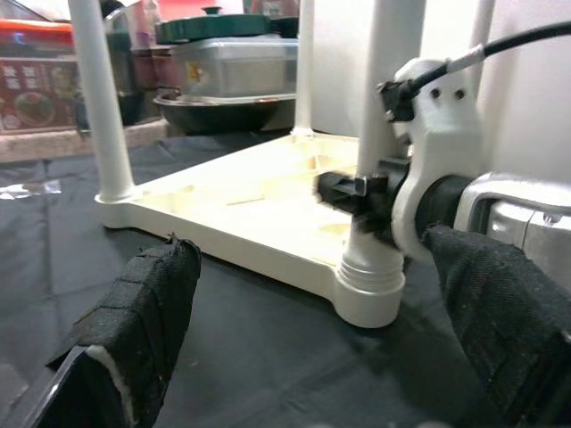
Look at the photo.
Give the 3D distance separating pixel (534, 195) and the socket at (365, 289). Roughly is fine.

14 cm

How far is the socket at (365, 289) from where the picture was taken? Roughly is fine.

27 cm

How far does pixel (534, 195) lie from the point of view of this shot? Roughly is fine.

16 cm

